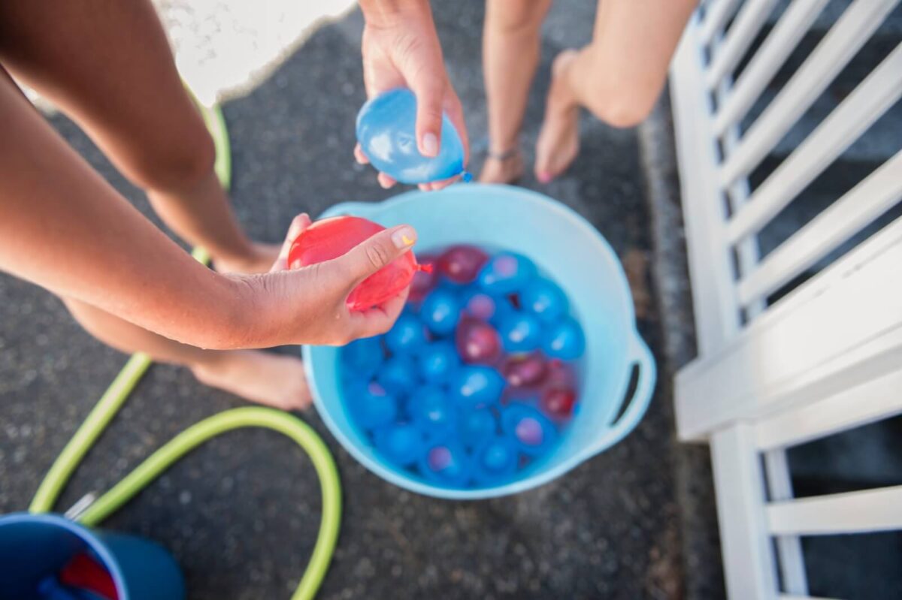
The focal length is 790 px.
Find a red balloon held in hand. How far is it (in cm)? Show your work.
Location: (340, 243)
Endpoints: (302, 233), (409, 284)
Size in the image = sqrt((409 - 302)^2 + (284 - 233)^2) = 119 px
True size: about 9.4 cm
Distance = focal length * true size / size in the image = 790 * 9.4 / 119 = 62.4 cm
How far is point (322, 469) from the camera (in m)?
0.912
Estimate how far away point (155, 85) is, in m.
0.637
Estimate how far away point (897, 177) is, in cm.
62.9
